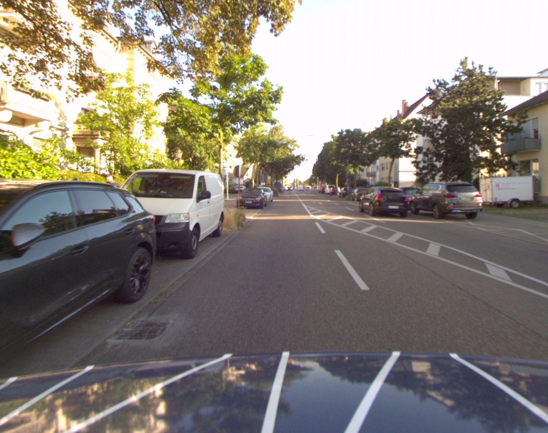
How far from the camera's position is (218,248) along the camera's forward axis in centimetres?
900

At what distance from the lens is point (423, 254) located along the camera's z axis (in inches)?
309

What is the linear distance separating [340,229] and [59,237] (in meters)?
9.93

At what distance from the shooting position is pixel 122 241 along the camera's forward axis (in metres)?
4.09

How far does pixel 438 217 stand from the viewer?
15.5 meters

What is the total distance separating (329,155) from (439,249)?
47.2 m

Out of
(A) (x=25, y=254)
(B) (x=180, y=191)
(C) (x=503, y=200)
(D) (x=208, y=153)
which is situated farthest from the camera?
(D) (x=208, y=153)

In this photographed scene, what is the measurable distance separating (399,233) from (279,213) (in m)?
8.85

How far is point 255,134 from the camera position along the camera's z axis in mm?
28213

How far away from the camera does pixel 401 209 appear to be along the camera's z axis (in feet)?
49.6

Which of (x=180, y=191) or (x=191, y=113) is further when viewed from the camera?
(x=191, y=113)

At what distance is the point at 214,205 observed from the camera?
8.99 meters

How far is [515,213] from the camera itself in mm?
18364

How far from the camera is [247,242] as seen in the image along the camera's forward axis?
9846 mm

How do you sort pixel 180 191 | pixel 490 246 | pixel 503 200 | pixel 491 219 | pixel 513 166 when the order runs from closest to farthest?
1. pixel 180 191
2. pixel 490 246
3. pixel 491 219
4. pixel 503 200
5. pixel 513 166

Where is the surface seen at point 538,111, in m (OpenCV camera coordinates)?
(19.96, -7.91, 23.16)

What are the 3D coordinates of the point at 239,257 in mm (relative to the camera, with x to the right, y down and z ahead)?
(-783, 948, 7856)

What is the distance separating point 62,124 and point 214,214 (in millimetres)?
14924

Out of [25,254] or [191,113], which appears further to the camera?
[191,113]

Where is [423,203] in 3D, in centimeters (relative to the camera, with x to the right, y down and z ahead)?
(796, -75, 1701)

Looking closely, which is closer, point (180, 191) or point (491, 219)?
point (180, 191)

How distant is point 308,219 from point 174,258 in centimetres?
1044

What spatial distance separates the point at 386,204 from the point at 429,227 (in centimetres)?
229
